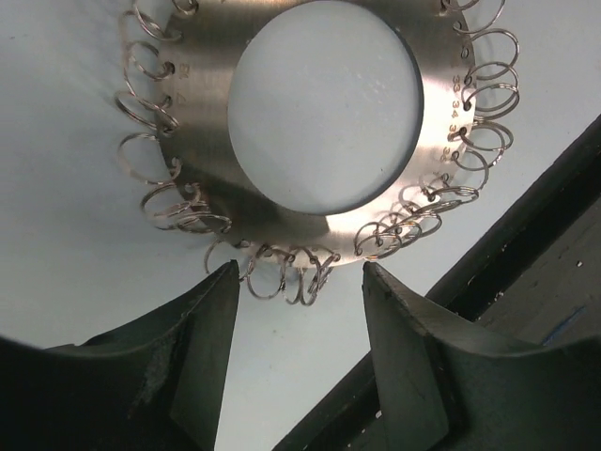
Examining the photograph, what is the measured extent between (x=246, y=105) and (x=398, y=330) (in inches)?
4.10

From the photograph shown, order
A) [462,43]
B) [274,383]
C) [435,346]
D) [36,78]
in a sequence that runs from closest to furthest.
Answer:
[435,346] < [36,78] < [462,43] < [274,383]

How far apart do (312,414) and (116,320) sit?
13.0 cm

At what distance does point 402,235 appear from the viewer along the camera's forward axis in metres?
0.190

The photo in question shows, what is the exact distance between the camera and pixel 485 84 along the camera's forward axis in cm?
17.2

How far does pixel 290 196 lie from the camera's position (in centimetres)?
16.7

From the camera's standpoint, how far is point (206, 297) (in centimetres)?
10.6

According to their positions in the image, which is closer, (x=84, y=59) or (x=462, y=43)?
(x=84, y=59)

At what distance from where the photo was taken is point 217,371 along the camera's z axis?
0.114 meters

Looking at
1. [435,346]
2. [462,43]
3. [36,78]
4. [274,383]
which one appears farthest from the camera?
[274,383]

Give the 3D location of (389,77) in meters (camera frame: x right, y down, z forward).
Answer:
(0.037, -0.066, 0.159)

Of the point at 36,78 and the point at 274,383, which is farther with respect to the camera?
the point at 274,383

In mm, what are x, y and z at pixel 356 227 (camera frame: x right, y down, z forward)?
(26, 0, 181)

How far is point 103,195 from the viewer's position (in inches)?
5.76

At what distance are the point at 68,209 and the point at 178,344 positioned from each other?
0.099m

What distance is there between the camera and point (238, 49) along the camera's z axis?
14.0cm

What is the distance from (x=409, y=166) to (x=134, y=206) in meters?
0.125

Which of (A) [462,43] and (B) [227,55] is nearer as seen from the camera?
(B) [227,55]

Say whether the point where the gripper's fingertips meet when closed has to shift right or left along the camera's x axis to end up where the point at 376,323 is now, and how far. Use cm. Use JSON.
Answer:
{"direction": "right", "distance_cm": 2.7}

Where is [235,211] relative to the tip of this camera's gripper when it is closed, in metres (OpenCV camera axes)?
(-0.028, -0.025, 0.012)

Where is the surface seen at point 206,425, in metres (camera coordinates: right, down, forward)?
(-0.028, 0.056, 0.103)

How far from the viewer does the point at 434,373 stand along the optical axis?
0.231 feet

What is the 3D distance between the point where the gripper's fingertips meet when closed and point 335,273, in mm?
44

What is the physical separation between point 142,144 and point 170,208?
2.8 centimetres

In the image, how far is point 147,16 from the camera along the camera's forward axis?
129mm

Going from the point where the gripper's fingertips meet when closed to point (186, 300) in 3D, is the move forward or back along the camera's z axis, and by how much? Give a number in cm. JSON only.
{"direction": "back", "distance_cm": 4.5}
